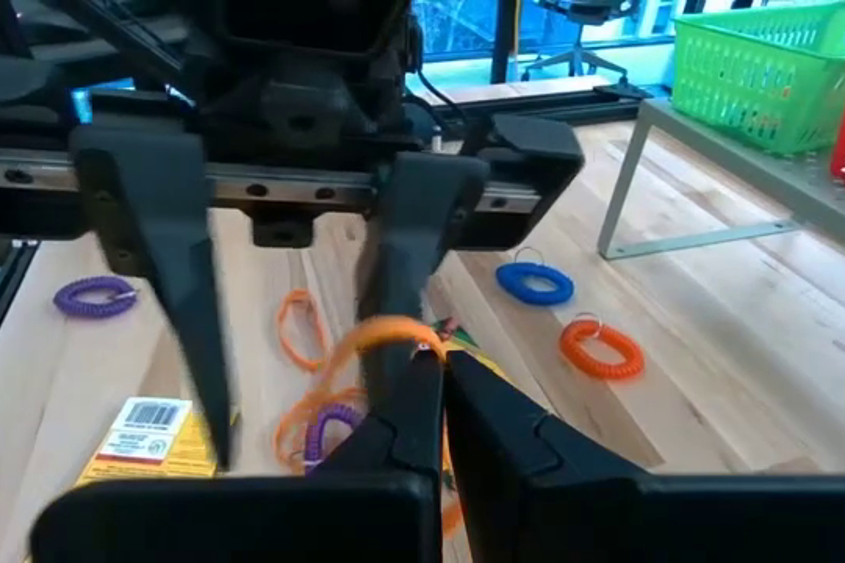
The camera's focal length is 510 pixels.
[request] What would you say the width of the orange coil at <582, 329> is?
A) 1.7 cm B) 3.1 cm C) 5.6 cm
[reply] C
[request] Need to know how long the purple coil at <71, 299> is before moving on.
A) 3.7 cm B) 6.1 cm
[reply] B
